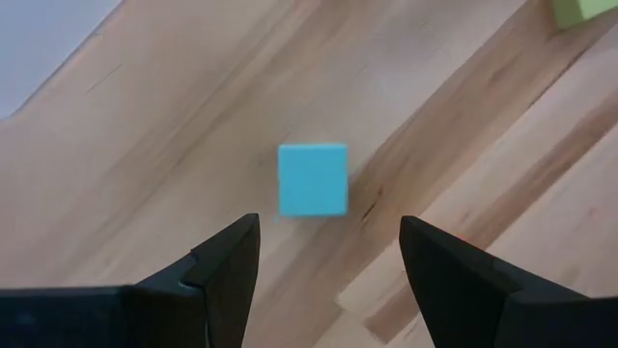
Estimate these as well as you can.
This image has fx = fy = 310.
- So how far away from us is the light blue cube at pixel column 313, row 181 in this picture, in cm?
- It's roughly 13.3 cm from the lens.
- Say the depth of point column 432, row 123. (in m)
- I'd say 0.161 m.
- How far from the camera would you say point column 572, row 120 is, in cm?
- It's 16.9 cm away.
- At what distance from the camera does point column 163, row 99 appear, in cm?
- It's roughly 14.7 cm from the lens.
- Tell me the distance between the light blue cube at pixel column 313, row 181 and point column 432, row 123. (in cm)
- Close to 7.4 cm.
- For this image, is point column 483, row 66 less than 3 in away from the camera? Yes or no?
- no
